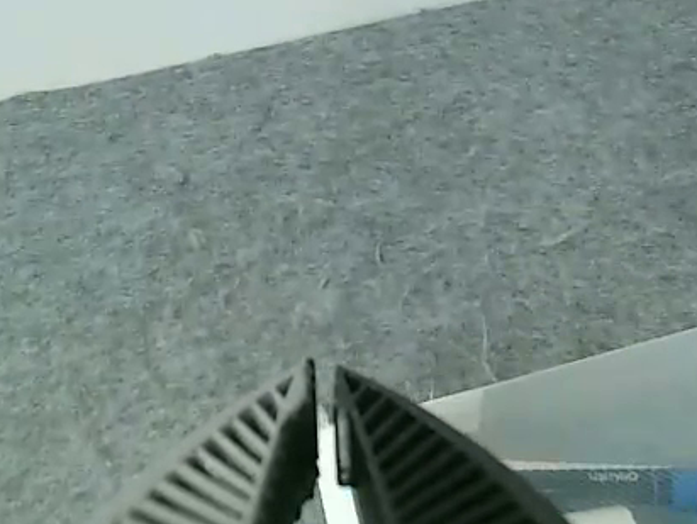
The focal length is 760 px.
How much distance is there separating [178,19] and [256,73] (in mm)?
74

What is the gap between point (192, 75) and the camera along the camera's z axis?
0.392m

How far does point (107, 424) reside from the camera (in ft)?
0.956

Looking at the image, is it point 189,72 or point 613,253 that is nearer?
point 613,253

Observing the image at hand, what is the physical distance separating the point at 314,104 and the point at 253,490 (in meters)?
0.287

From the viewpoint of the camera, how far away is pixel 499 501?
9.1cm

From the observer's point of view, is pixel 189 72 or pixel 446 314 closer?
pixel 446 314

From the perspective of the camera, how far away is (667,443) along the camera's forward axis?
24.7 cm

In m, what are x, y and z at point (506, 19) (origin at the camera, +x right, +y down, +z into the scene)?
(0.076, -0.117, 0.365)

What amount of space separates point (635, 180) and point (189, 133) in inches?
8.11

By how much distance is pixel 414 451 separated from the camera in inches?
4.08

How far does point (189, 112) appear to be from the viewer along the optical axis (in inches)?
14.94

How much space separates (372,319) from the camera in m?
0.289

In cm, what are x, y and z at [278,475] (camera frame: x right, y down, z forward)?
(-0.9, 2.8, 10.2)

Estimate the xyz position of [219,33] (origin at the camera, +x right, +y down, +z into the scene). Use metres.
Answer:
(-0.071, -0.126, 0.427)

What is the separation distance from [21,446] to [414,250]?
0.166 m

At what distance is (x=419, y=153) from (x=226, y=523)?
0.842 ft

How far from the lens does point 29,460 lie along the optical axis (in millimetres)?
291

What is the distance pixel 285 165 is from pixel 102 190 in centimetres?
8.7

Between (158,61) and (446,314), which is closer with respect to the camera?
(446,314)

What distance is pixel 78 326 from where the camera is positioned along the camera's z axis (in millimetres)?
318
